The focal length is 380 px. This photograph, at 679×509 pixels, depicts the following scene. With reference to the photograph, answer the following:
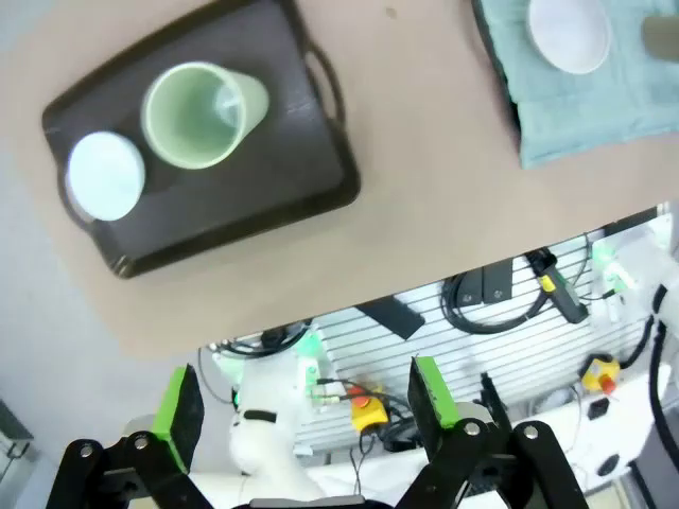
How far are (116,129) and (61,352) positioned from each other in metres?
2.012

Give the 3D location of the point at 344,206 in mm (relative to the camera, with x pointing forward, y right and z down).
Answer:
(455, 8, -64)

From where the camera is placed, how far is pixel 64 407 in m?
2.046

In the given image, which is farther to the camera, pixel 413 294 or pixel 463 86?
pixel 413 294

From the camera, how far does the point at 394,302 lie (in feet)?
2.334

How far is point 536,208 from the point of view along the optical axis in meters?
0.480

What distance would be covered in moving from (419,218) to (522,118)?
0.608ft

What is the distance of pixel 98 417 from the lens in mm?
2041

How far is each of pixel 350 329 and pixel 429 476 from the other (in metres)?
0.669

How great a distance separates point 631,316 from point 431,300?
0.453 meters

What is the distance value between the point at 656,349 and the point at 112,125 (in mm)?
981

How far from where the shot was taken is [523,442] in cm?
8.9

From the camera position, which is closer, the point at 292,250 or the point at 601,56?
the point at 601,56

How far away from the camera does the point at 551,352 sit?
78.2cm

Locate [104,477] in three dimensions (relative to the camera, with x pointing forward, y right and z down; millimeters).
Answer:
(77, -61, 57)

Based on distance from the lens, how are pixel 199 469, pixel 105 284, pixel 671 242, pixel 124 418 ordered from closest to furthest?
1. pixel 105 284
2. pixel 671 242
3. pixel 124 418
4. pixel 199 469

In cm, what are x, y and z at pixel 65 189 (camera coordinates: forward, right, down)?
(45.0, -38.9, -10.2)

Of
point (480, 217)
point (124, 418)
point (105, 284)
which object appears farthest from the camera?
point (124, 418)

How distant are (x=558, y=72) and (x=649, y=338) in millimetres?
775

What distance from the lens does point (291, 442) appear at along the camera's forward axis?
60.3 cm

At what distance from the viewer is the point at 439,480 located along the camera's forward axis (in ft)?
0.263

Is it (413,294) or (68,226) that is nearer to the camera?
(68,226)

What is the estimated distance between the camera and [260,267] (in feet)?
1.745
